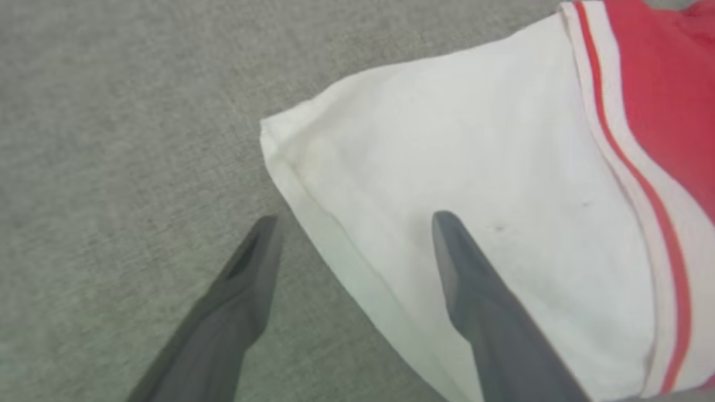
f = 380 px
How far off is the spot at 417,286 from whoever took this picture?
11.8 cm
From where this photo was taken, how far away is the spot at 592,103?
13.1 cm
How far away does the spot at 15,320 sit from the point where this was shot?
11.0 cm
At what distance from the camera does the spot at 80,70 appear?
13.1 cm
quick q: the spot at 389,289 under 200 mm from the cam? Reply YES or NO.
YES
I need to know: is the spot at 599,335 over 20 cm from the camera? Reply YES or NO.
NO
